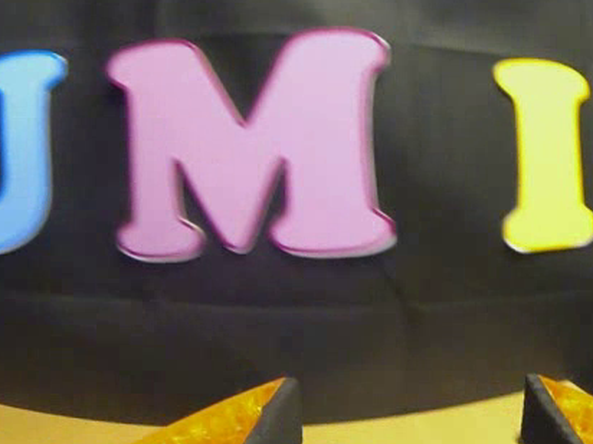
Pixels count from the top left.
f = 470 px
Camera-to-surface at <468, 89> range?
around 57.6 cm
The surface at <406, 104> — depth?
around 56.9 cm
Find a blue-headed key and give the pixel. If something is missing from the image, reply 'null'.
null
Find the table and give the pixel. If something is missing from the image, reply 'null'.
<468, 440>
